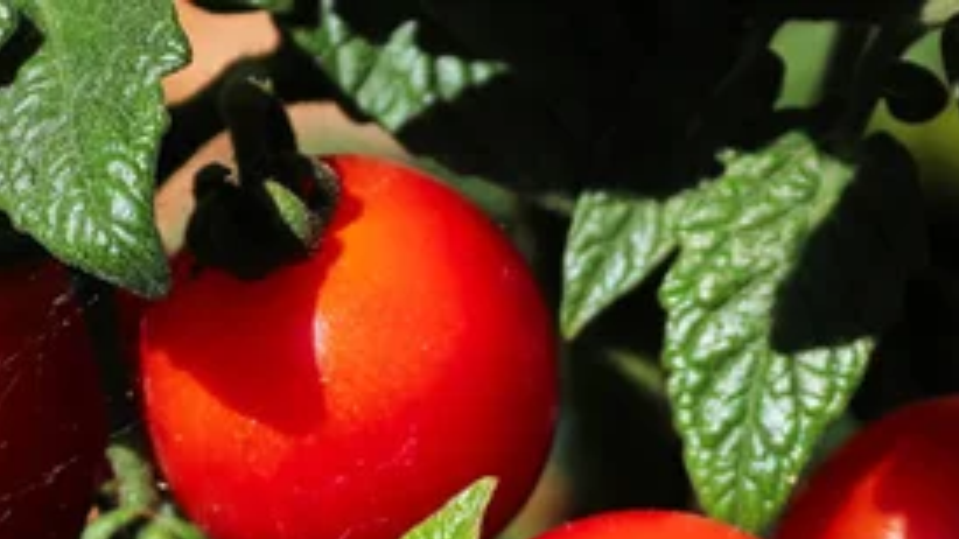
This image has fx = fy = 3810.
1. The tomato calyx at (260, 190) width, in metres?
About 0.016 m
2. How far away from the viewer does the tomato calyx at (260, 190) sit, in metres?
About 0.315 m
